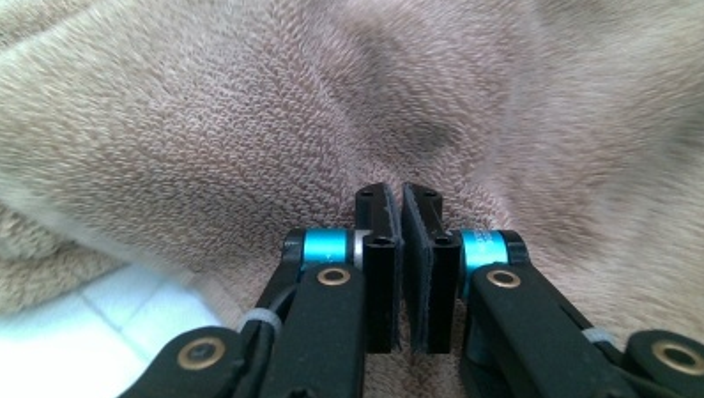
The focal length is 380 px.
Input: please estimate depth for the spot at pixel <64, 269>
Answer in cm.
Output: Estimated at 11.1 cm.
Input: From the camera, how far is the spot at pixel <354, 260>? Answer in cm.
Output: The camera is 8.2 cm from the spot at pixel <354, 260>.
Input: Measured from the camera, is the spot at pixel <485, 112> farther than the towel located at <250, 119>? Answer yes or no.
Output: yes
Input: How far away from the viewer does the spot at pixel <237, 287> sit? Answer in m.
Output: That's 0.095 m.
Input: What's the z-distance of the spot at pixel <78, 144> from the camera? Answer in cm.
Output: Looks like 8.6 cm.
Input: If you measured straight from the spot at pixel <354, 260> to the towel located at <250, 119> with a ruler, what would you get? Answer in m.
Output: About 0.046 m apart.
